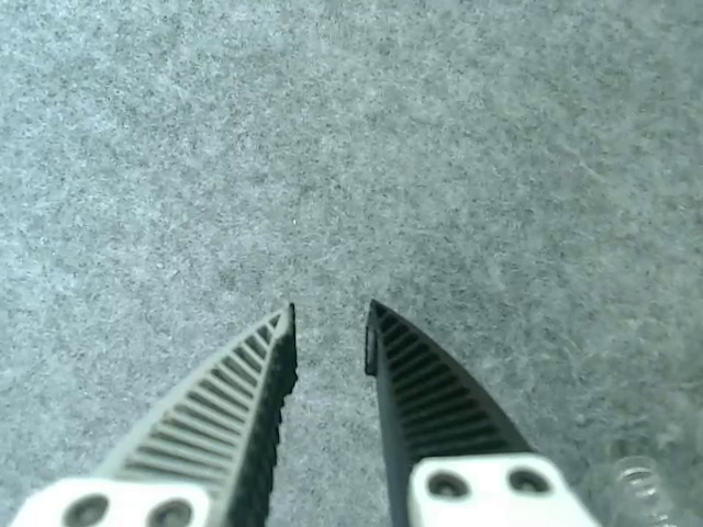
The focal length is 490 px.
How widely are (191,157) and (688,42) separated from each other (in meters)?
0.257

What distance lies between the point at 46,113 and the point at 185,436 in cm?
20.9

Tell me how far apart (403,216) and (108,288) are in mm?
138

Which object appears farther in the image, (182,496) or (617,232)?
(617,232)

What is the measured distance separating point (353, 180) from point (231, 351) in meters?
0.141

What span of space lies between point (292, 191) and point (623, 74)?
0.174 m

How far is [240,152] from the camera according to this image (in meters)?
0.236

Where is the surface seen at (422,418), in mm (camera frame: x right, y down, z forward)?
(14, 29, 94)

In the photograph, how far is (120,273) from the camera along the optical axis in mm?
223

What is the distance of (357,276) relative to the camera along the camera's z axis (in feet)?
0.755

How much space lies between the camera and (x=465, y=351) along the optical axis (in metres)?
0.227

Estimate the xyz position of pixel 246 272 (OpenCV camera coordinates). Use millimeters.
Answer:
(-47, 3, 227)

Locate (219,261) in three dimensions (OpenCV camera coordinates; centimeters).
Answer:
(-6.0, -0.2, 22.7)

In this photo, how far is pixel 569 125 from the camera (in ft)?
0.794

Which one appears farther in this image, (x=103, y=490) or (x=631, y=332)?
(x=631, y=332)

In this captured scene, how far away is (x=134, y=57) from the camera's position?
0.242 meters

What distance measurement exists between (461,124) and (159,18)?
0.159 metres

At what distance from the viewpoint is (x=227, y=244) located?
0.229m

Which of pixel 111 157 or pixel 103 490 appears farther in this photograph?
pixel 111 157

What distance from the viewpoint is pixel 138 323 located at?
22.0 centimetres

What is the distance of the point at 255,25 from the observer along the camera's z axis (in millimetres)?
247
